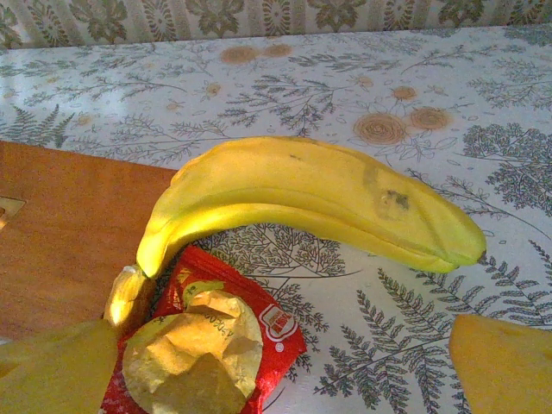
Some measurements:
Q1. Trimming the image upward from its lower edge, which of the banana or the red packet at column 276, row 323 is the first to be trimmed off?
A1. the red packet

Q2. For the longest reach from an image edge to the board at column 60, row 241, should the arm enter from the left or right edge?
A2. right

